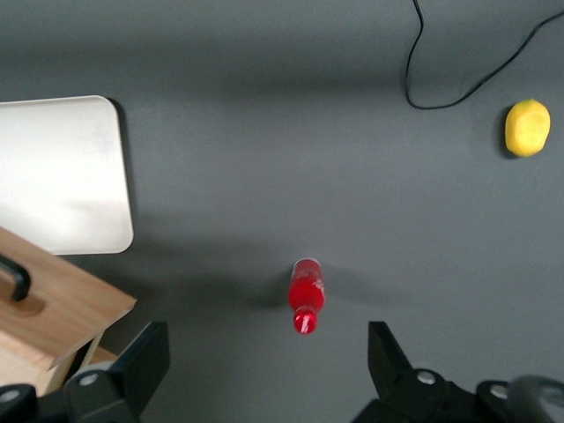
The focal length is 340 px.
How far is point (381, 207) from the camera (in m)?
0.563
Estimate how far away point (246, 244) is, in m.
0.588
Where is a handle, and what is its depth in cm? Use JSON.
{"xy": [17, 277], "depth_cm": 34.2}
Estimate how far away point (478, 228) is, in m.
0.559
